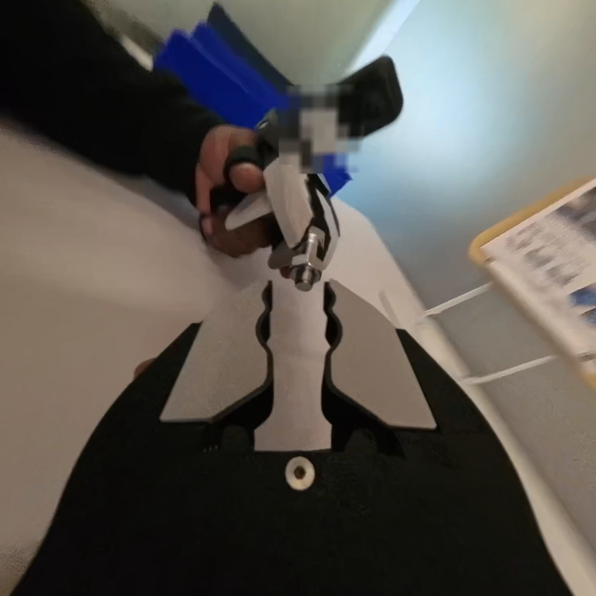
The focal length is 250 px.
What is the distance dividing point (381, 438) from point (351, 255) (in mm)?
457

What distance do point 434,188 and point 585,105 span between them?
27.3 cm

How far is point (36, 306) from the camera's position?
5.37 inches

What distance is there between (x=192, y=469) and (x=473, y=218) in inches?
27.51

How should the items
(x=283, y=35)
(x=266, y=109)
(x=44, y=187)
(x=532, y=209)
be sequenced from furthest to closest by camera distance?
(x=283, y=35), (x=532, y=209), (x=266, y=109), (x=44, y=187)

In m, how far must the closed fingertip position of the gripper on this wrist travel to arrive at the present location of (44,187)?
0.199

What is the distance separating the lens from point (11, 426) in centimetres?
10.7

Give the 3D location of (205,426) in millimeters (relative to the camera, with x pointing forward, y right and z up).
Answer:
(61, -23, -31)

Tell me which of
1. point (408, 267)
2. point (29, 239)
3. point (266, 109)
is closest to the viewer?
point (29, 239)

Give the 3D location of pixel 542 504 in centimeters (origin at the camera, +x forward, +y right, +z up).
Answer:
(33.6, 32.8, -27.8)

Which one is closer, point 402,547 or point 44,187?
point 402,547

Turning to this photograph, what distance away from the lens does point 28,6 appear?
16.9 centimetres

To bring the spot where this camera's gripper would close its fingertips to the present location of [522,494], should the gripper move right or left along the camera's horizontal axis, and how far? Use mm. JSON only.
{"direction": "right", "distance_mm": 45}

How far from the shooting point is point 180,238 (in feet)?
0.768

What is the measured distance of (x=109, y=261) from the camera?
177mm

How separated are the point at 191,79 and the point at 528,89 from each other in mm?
705

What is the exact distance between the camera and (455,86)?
0.700 metres

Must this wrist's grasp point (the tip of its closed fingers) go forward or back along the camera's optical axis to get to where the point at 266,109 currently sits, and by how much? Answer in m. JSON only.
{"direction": "forward", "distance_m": 0.198}

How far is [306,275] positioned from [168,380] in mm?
80

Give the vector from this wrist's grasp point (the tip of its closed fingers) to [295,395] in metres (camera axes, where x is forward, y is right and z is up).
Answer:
(0.062, -0.001, -0.090)

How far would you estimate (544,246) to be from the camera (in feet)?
1.316

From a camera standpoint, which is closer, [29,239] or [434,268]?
[29,239]

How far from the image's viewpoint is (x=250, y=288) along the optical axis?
0.112 metres

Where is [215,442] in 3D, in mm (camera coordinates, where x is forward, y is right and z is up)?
(65, -21, -38)

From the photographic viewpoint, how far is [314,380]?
0.750 feet

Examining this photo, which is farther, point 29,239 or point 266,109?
point 266,109

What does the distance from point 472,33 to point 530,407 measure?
0.972 metres
